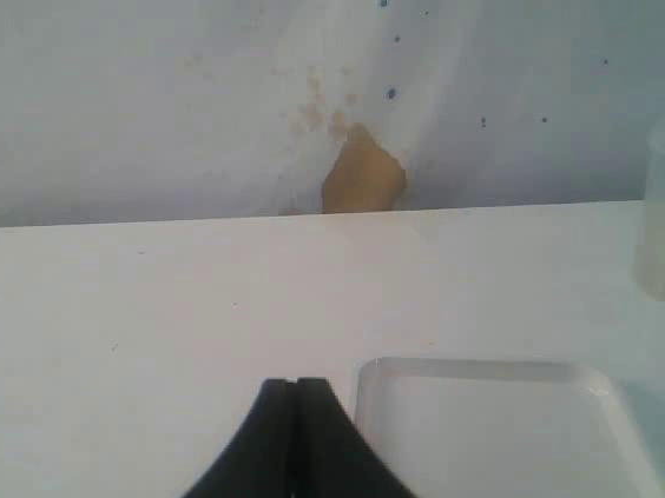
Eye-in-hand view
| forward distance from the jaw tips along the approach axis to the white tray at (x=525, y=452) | 190 millimetres |
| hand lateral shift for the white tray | 144 millimetres right |
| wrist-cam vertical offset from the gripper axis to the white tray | 165 millimetres down |
